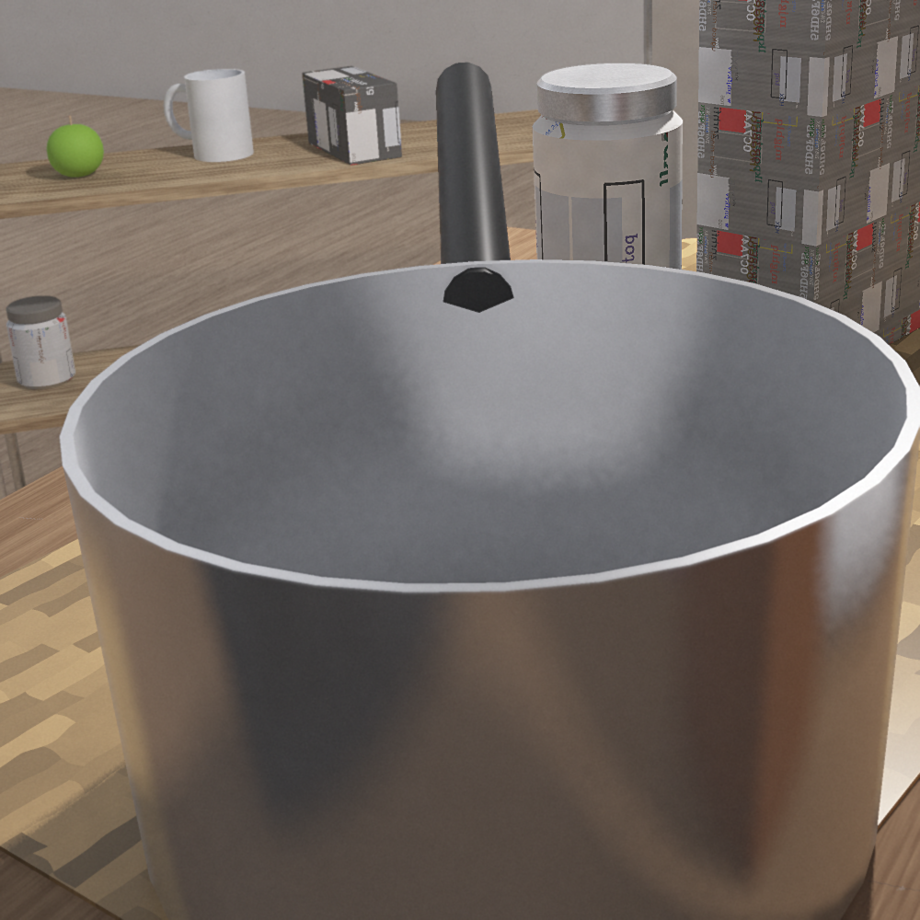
Going straight from the pot at pixel (513, 693) to the spot at (749, 477) covers 0.178m.
The distance of the spot at (258, 590) from the spot at (142, 555) is about 0.031m.
Depth comparison of the spot at (269, 194) and the pot at pixel (513, 693): the farther is the spot at (269, 194).
The camera sees the spot at (258, 590) at a depth of 0.281m.
The spot at (514, 890) appears at a camera distance of 0.300m.
The distance from the camera to the spot at (313, 42) is 4.269m.
The depth of the spot at (749, 477) is 0.436m.
